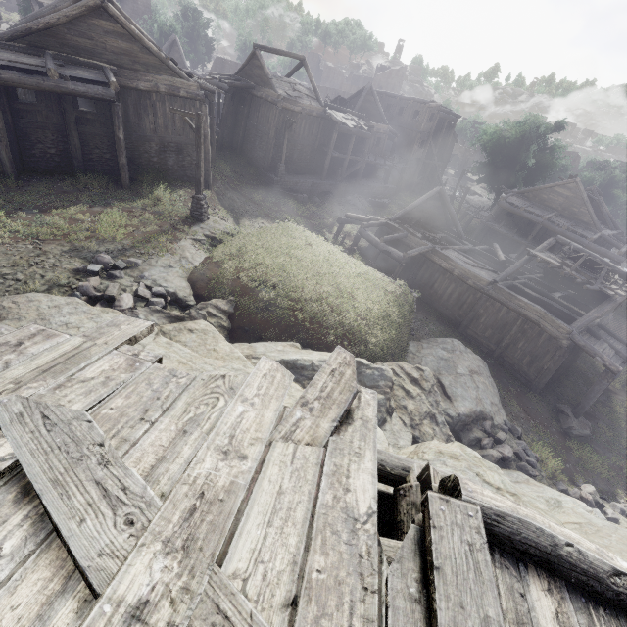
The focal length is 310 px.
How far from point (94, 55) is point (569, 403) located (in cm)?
3045

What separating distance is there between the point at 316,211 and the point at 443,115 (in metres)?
22.6

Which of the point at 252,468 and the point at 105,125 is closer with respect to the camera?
the point at 252,468

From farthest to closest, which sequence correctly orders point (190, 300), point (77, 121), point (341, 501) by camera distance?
1. point (77, 121)
2. point (190, 300)
3. point (341, 501)

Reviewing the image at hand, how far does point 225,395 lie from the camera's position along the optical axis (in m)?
3.20

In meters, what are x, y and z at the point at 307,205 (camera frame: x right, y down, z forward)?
(-0.58, -9.78, 28.33)

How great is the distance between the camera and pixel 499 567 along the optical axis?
222cm

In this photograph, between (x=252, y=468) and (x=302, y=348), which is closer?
(x=252, y=468)

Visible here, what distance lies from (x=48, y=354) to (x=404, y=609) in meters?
3.73

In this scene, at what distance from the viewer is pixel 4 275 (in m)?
9.70

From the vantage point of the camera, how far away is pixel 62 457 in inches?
86.1

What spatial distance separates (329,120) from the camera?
2980 cm

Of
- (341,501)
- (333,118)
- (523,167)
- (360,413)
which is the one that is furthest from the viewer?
(523,167)

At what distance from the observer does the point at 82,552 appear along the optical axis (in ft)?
5.78

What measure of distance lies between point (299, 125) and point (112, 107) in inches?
678

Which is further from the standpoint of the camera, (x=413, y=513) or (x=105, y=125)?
(x=105, y=125)

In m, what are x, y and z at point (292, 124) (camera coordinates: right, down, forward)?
(-1.71, -15.35, 25.52)

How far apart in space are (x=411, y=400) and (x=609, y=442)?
12425 millimetres

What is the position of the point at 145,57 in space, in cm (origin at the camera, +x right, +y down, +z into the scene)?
(-879, -1341, 1641)

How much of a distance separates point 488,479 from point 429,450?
4.38 ft

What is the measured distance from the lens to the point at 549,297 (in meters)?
19.9

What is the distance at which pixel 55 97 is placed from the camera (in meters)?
15.5

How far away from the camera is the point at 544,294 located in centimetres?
2011
